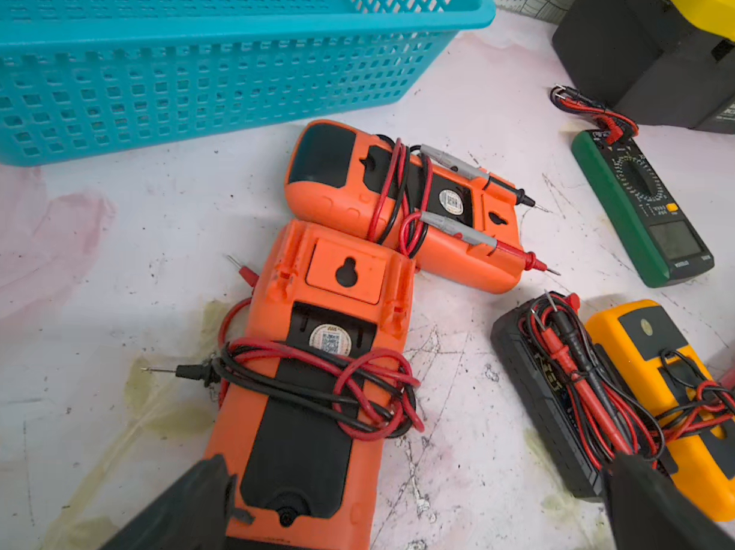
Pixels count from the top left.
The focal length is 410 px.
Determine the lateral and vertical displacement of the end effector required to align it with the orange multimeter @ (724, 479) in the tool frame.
Right 19 cm, down 14 cm
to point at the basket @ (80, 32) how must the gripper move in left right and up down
Left 13 cm, up 9 cm
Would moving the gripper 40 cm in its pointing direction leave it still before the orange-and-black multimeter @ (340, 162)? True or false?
False
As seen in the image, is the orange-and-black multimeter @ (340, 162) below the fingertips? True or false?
False
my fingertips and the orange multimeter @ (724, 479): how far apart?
26 cm
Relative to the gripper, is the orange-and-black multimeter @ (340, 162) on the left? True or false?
True
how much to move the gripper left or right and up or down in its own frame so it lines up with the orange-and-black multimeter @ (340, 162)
Left 5 cm, up 2 cm
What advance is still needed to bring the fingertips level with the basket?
12 cm
